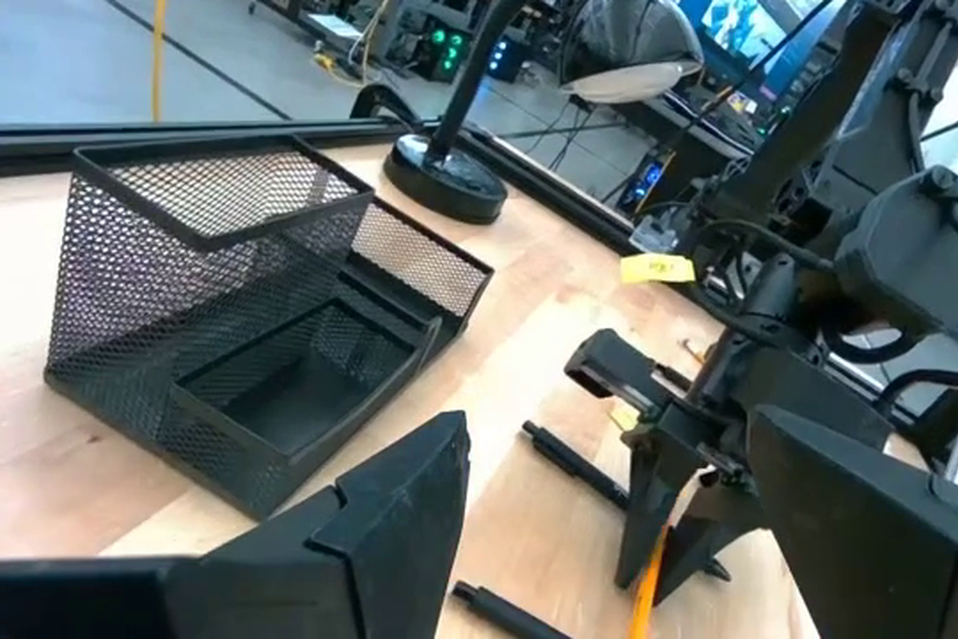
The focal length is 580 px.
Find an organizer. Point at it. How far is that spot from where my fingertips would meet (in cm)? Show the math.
Where the fingertips would meet: pixel (606, 426), depth ≈ 11.0 cm
Organizer: pixel (242, 325), depth ≈ 23.4 cm
Forward = object depth - fingertip depth = 23.4 - 11.0 = 12.4 cm
Right of the fingertips ≈ -13.8 cm
Down from the fingertips ≈ -1.9 cm
Total distance = sqrt(forward^2 + right^2 + down^2) = sqrt(12.4^2 + (-13.8)^2 + (-1.9)^2) = 18.6 cm
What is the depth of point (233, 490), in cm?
22.0
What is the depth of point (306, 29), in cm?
393.2
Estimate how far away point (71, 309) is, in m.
0.205
